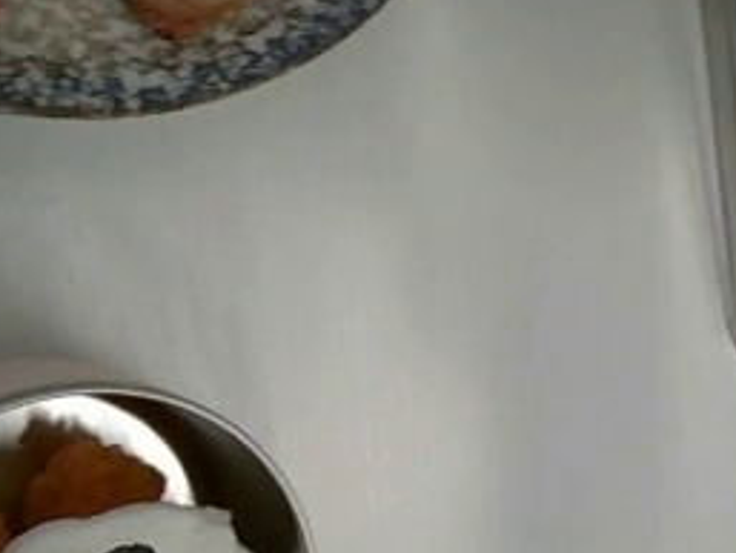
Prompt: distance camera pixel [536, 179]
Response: 386 mm

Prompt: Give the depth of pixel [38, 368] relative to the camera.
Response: 289 mm

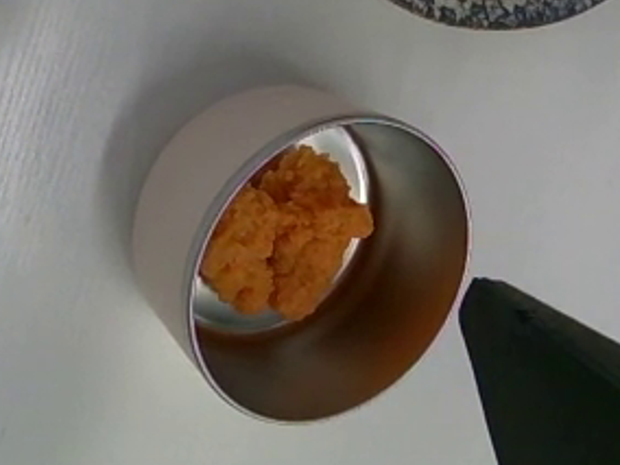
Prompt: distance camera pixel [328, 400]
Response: 326 mm

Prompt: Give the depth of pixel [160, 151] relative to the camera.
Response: 315 mm

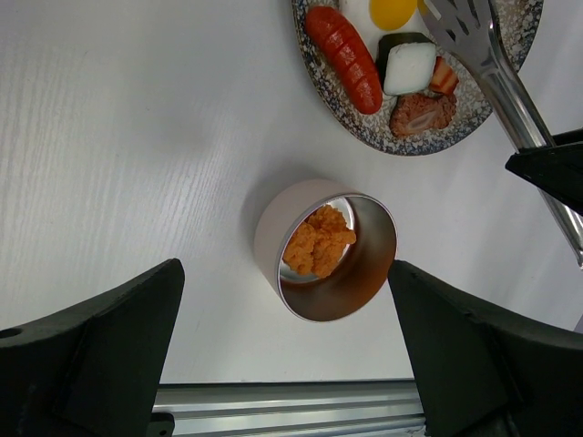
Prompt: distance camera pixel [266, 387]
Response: 391 mm

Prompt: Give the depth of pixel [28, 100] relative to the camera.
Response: 220 mm

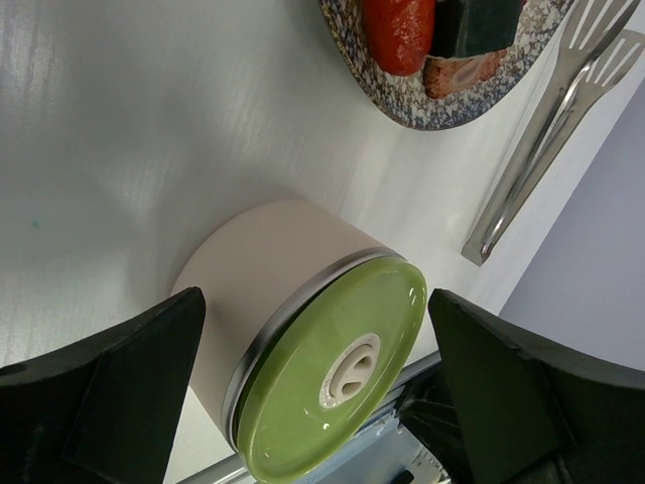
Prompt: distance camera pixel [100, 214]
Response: 139 mm

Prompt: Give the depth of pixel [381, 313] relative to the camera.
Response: 180 mm

